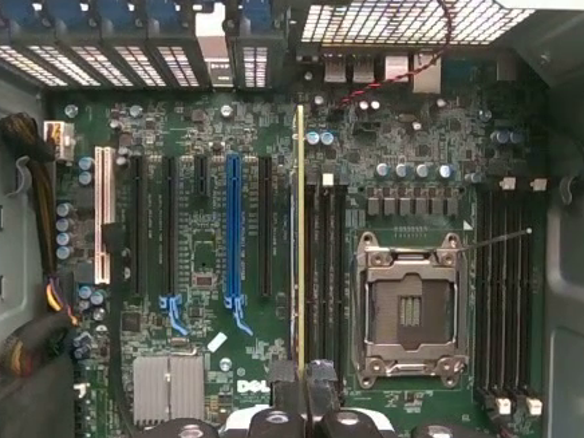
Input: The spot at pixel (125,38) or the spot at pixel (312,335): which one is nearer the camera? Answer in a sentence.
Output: Of the spot at pixel (125,38) and the spot at pixel (312,335), the one in front from the camera's view is the spot at pixel (125,38).
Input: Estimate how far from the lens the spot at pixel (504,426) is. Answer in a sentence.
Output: The estimated depth of the spot at pixel (504,426) from the camera is 33.5 cm.
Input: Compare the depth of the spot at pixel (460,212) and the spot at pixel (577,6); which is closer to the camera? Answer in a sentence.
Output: Of the spot at pixel (460,212) and the spot at pixel (577,6), nearest the camera position is the spot at pixel (577,6).
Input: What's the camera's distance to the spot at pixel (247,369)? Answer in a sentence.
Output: Looking through the camera, the spot at pixel (247,369) is about 34.5 cm away.
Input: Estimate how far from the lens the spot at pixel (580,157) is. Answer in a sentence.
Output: The z-distance from the camera to the spot at pixel (580,157) is 32.4 cm.
